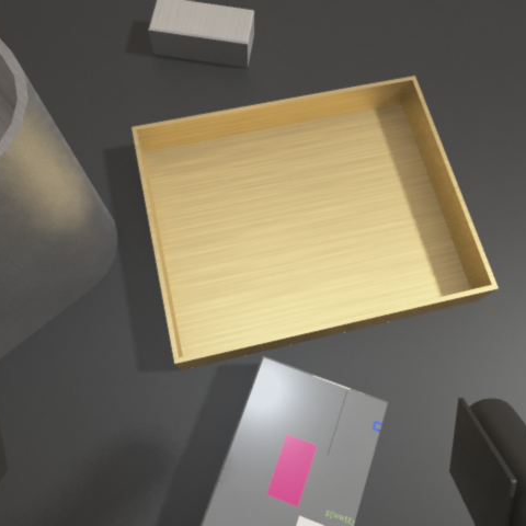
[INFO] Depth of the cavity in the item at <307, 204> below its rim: 0.8 in
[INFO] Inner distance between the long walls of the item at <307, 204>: 4.3 in
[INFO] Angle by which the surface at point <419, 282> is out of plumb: 90°
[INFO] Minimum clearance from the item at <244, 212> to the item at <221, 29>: 1.5 in
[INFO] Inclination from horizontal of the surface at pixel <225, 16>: 0°
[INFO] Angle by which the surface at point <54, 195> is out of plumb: 0°
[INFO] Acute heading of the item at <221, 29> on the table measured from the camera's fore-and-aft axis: 86°
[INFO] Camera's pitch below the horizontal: 71°
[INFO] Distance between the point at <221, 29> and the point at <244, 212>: 3.9 in
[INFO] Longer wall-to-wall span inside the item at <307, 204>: 5.5 in
